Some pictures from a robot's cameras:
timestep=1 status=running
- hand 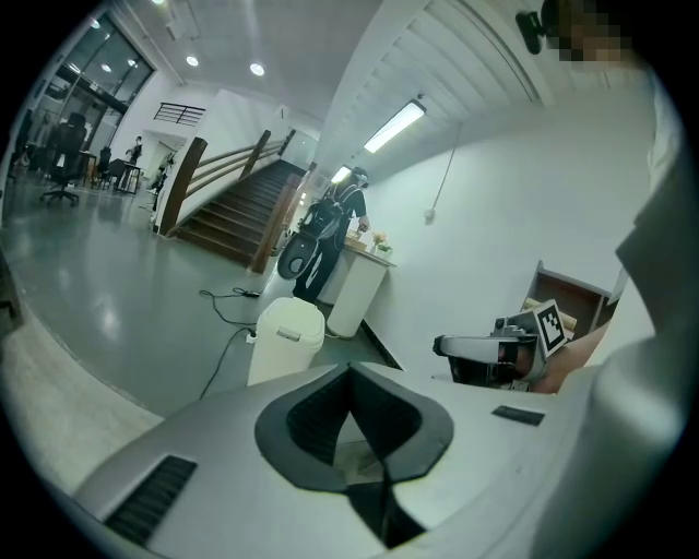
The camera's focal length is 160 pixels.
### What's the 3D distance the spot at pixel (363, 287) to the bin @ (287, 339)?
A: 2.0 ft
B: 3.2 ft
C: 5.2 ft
B

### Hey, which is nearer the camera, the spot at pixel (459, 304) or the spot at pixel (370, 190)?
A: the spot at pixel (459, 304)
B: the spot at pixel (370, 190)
A

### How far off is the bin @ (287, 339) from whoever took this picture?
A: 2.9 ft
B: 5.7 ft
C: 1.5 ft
C

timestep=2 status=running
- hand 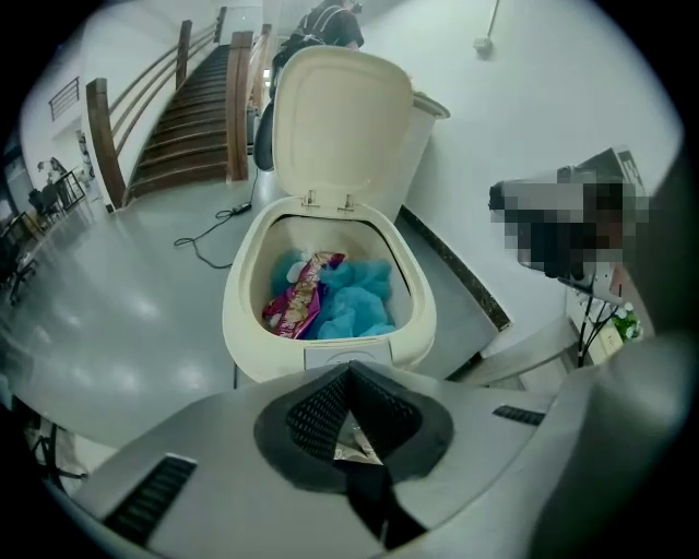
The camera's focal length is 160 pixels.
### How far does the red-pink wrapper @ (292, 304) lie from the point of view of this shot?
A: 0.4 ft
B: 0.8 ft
B

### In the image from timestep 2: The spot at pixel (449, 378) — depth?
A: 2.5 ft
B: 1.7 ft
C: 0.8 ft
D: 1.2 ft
B

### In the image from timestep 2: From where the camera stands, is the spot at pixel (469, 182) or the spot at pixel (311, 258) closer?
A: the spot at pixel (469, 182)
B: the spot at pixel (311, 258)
B

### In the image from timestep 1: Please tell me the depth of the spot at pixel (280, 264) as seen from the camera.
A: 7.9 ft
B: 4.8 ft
B

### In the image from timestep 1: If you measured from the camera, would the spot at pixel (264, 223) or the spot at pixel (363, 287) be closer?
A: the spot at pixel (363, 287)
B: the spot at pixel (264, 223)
A

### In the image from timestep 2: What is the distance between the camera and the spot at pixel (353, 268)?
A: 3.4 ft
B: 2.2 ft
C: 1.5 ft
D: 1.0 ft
D

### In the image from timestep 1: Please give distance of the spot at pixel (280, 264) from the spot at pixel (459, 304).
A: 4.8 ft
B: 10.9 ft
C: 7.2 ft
A

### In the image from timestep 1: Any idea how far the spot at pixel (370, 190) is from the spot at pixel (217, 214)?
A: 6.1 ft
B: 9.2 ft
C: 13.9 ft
B

